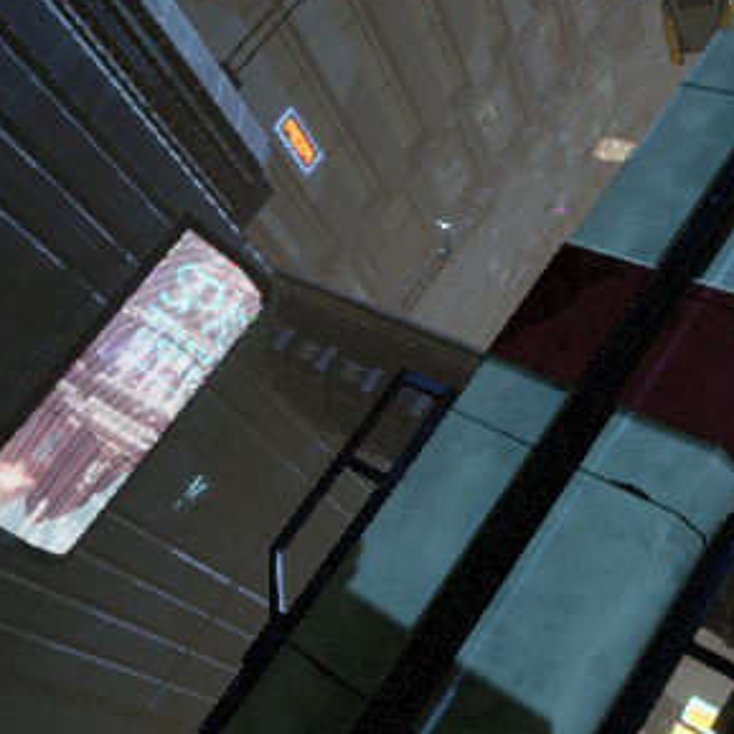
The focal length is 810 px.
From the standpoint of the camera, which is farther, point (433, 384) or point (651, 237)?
point (433, 384)

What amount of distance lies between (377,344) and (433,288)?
26741 millimetres

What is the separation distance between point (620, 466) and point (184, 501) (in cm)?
1511

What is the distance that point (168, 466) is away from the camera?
60.1 ft

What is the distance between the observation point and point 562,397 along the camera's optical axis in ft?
18.3

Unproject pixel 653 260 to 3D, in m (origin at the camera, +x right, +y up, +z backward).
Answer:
(2.14, 0.77, -5.91)

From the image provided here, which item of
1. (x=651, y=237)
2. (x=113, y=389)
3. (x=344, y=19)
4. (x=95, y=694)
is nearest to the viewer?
(x=651, y=237)

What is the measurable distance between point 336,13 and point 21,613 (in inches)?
874

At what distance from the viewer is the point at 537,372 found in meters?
5.79

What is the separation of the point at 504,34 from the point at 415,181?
7214 mm

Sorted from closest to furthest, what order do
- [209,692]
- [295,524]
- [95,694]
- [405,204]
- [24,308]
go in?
[295,524]
[24,308]
[95,694]
[209,692]
[405,204]

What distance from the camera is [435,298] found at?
42739 mm

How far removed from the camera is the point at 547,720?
172 inches

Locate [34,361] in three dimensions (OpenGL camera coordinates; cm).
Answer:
(-557, -8, -1541)

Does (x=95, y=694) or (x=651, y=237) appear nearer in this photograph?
(x=651, y=237)

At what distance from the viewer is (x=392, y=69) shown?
107ft

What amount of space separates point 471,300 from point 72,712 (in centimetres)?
3126

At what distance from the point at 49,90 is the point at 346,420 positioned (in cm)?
749

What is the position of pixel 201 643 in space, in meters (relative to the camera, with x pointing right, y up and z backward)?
(-3.98, -6.96, -20.31)

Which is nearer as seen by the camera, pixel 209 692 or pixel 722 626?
pixel 722 626

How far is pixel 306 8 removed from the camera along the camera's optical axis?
94.9 feet

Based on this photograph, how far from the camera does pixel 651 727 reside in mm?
36816

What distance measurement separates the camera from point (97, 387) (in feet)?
54.7
